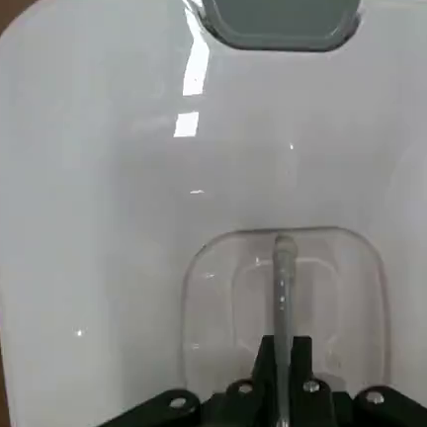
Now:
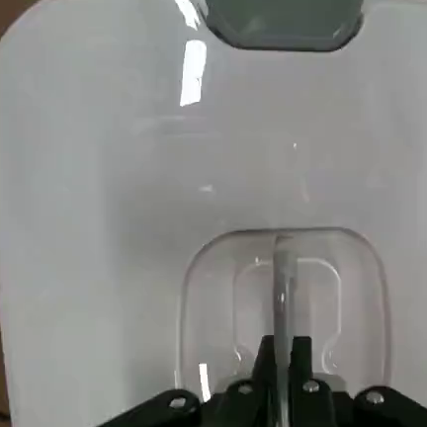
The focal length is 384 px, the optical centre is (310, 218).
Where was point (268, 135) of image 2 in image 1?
hidden
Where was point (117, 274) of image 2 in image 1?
out of view
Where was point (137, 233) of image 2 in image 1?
out of view
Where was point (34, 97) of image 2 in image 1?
hidden
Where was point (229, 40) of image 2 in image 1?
moved
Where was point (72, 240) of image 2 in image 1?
out of view
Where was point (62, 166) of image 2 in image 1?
out of view
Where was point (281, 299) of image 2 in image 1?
moved
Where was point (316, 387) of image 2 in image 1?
on the gripper
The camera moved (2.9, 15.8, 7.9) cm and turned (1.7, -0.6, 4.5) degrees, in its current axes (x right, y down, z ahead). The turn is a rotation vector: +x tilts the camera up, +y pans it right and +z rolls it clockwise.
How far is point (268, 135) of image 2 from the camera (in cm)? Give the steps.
In image 1: hidden, so can't triangulate
Depth ≈ 15.6 cm
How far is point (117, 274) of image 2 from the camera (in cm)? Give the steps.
In image 1: out of view, so can't triangulate
Depth ≈ 15.2 cm
